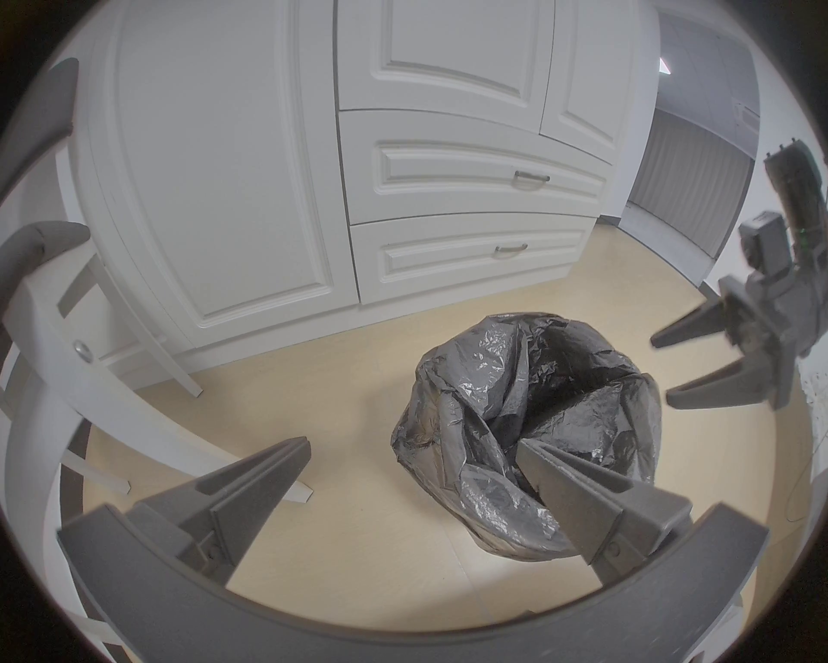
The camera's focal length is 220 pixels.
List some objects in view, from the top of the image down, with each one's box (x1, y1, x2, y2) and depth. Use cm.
1. white cabinet: [340, 110, 611, 224], 30.9 cm
2. white cabinet: [352, 213, 594, 303], 44.4 cm

